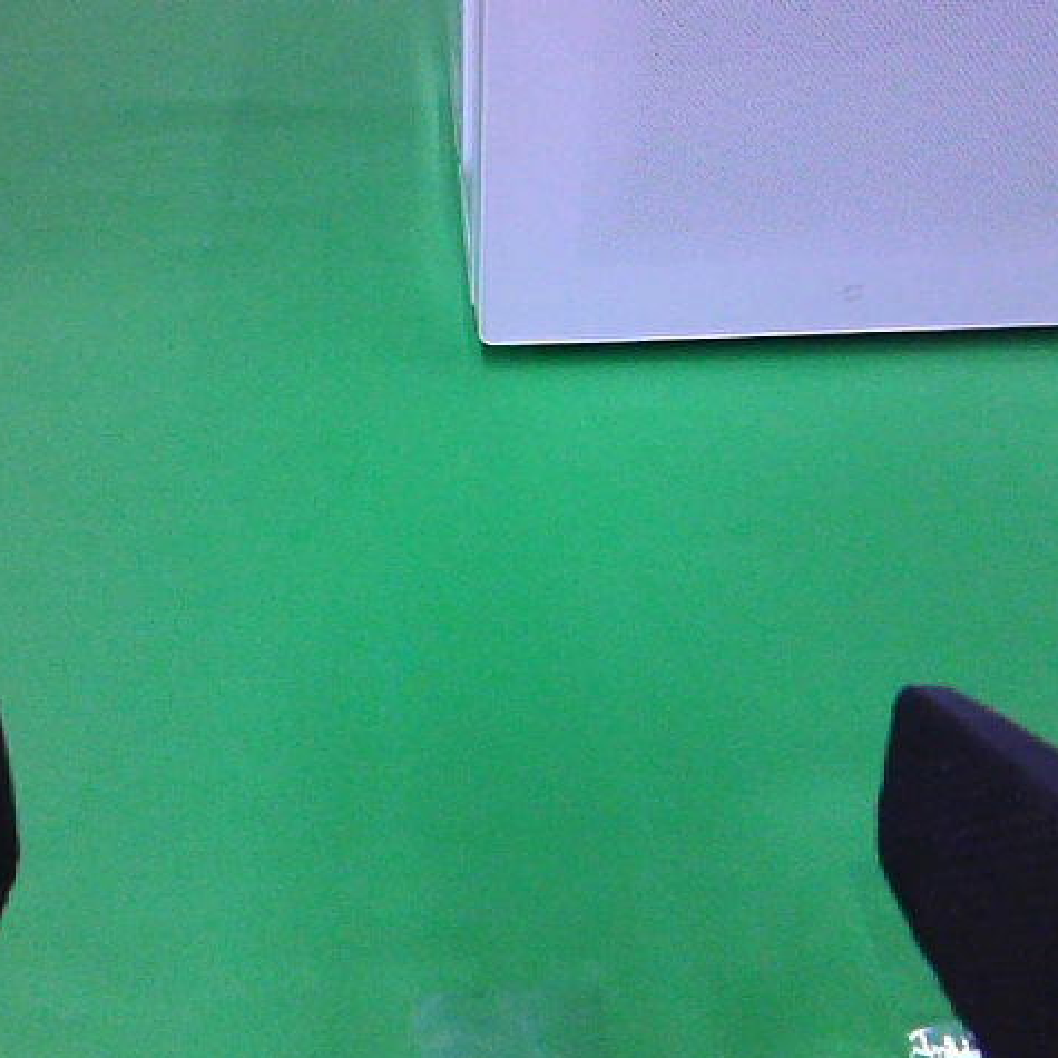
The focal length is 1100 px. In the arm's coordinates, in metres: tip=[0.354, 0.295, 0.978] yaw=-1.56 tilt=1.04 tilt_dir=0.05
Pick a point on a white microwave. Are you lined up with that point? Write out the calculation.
White microwave: at (816, 157)
Going straight down, the gripper lands: below the picture
Gap right in the picture ≈ 0.146 m
Gap up in the picture ≈ 0.345 m
Picture right, in the arm's axes = (cos(yaw), sin(yaw)) = (cos(-1.56), sin(-1.56)) = (0.011, -1.000)
Picture up, in the arm's axes = (-sin(yaw), cos(yaw)) = (1.000, 0.011)
Move = gap right × picture right + gap up × picture up = 0.146 × (0.011, -1.000) + 0.345 × (1.000, 0.011) = (0.347, -0.142) m
New position = tip + move = (0.354, 0.295) + (0.347, -0.142) = (0.701, 0.153) m
Length of the move = √(0.347² + (-0.142)²) = 0.375 m
Lined up (within 0.02 m)? 0.375 ≥ 0.02, so no
